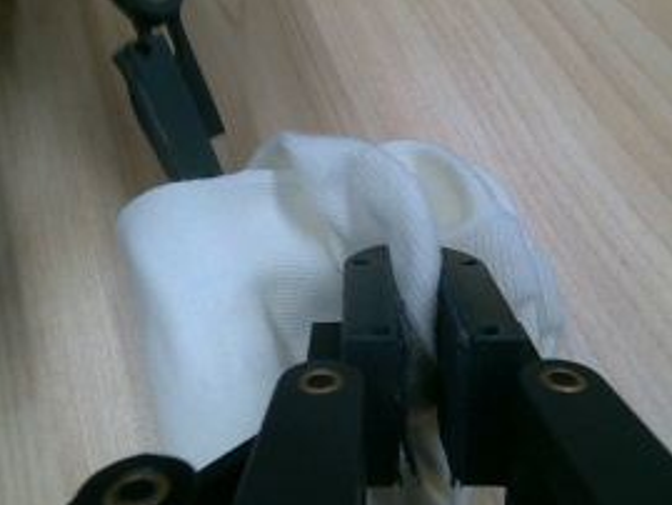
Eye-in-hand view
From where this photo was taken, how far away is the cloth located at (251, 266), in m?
0.088

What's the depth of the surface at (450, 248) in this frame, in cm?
9.7

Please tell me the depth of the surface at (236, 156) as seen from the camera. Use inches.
5.7

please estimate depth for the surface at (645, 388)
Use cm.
12.0

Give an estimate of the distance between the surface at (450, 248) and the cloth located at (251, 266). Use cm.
3.6

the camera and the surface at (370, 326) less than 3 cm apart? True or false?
False

